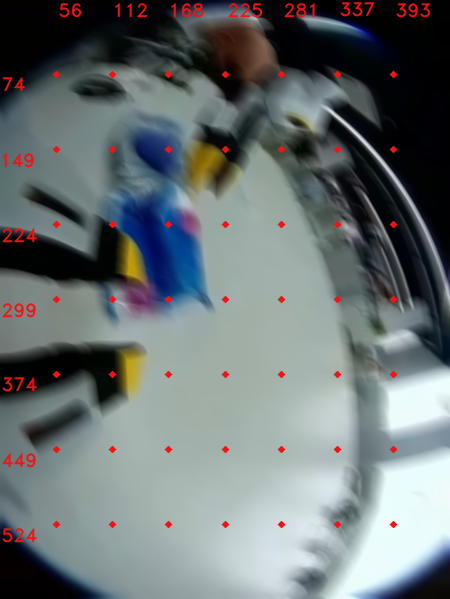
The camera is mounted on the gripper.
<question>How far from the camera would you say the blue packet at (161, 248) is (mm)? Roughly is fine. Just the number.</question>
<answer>151</answer>
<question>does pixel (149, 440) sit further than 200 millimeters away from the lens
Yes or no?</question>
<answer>no</answer>
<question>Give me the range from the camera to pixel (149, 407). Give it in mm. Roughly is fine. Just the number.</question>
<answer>136</answer>
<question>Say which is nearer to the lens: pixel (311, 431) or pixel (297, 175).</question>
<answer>pixel (311, 431)</answer>
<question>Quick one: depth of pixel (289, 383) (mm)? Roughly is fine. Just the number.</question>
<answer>305</answer>
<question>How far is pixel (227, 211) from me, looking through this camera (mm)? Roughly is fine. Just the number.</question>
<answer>308</answer>
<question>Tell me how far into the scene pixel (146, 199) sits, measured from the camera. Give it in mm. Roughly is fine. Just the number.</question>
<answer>164</answer>
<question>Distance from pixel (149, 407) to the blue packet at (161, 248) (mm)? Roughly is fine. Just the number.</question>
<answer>130</answer>
